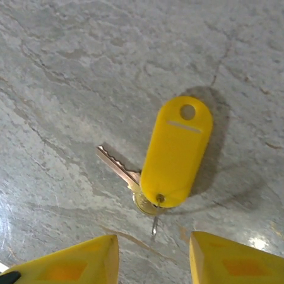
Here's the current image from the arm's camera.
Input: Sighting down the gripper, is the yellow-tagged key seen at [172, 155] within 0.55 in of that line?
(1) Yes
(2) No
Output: (2)
